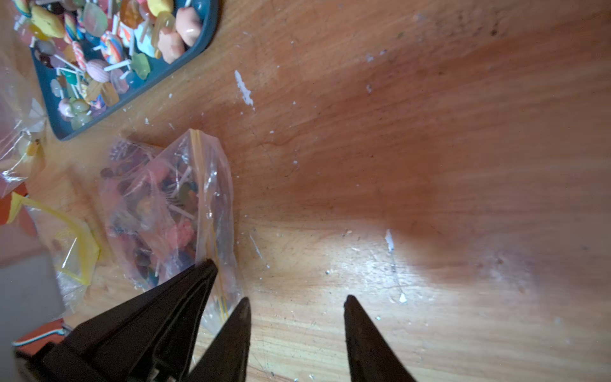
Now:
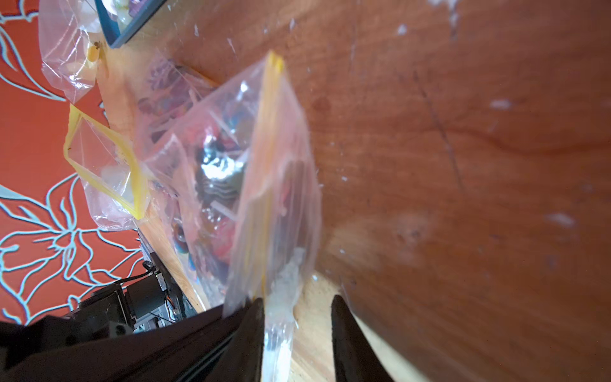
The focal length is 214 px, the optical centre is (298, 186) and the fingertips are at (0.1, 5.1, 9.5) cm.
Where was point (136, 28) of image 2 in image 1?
[92, 124]
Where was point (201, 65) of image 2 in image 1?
[151, 140]
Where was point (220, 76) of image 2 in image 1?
[165, 143]
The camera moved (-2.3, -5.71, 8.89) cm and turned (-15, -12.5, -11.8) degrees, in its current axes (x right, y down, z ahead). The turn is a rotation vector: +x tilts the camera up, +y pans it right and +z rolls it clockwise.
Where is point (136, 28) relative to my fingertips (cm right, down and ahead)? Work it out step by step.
Match in image 1: (92, 124)
Lens distortion: small
Corrected for the turn = (92, 124) rotated by (15, 12.5, 11.8) degrees = (168, 37)
Shift in x = 168 − 136 = 32 px
Pixels from centre = 168 − 298 = -130 px
Depth = (focal length × move right − pixels from centre × move ahead) ÷ shift = (214 × (-2.3) − (-130) × 8.89) ÷ 32 = (-492.2 − (-1155.7)) ÷ 32 = 663.5 ÷ 32 = 20.7 cm
Right of the camera ≈ -15.7 cm
Down from the camera ≈ -14.3 cm
Offset = (right, down, depth) − fingertips = (-15.7, -14.3, 20.7) − (0.1, 5.1, 9.5) = (-15.8, -19.4, 11.2) cm
Between the fingers? no
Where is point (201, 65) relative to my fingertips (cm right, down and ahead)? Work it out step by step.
Match in image 1: (151, 140)
Lens distortion: small
Corrected for the turn = (151, 140) rotated by (15, 12.5, 11.8) degrees = (217, 60)
Shift in x = 217 − 201 = 16 px
Pixels from centre = 217 − 298 = -81 px
Depth = (focal length × move right − pixels from centre × move ahead) ÷ shift = (214 × (-2.3) − (-81) × 8.89) ÷ 16 = (-492.2 − (-720.09)) ÷ 16 = 227.89 ÷ 16 = 14.2 cm
Right of the camera ≈ -6.5 cm
Down from the camera ≈ -7.5 cm
Offset = (right, down, depth) − fingertips = (-6.5, -7.5, 14.2) − (0.1, 5.1, 9.5) = (-6.6, -12.6, 4.7) cm
Between the fingers? no
